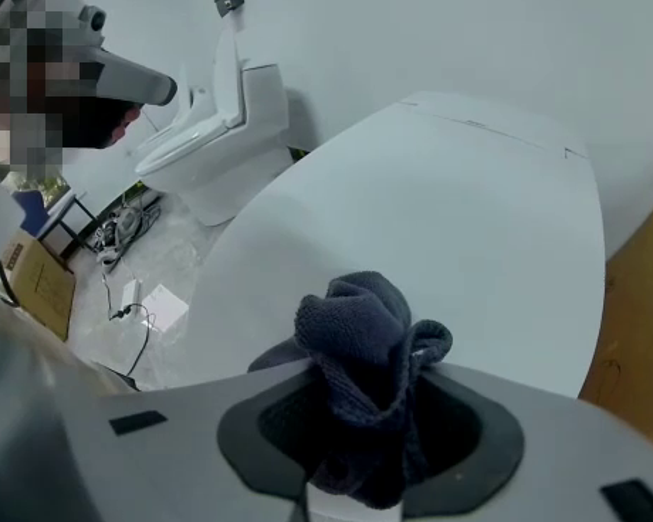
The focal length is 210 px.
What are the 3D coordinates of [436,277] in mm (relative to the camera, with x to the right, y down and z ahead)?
(80, 13, 143)

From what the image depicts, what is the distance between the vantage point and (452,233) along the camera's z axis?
16.1 cm

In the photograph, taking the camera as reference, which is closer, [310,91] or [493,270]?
[493,270]

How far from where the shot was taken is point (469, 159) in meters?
0.215

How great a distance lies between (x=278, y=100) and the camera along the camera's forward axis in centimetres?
82.8

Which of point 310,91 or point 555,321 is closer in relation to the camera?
point 555,321

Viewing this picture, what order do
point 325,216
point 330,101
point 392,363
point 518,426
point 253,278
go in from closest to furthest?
point 518,426 → point 392,363 → point 253,278 → point 325,216 → point 330,101

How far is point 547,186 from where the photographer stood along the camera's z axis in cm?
16.0

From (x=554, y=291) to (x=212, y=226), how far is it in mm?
1268

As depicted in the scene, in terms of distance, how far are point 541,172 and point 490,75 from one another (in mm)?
449

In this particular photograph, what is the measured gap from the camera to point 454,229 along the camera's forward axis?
16.2cm

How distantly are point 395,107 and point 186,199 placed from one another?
102.0cm

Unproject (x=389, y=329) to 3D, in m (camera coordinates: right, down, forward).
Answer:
(0.027, 0.031, 0.090)

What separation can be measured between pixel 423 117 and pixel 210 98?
4.933ft

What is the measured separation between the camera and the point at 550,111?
284 mm

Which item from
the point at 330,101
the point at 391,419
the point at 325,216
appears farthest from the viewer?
the point at 330,101

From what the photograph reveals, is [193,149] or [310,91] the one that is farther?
[310,91]

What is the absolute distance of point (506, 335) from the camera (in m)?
0.104

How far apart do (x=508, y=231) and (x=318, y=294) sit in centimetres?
17.3

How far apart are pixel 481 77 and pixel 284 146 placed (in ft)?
3.073

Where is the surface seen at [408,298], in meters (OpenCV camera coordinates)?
(0.056, 0.027, 0.140)

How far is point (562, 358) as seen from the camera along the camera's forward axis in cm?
8.0

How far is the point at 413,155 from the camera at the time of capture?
9.46 inches
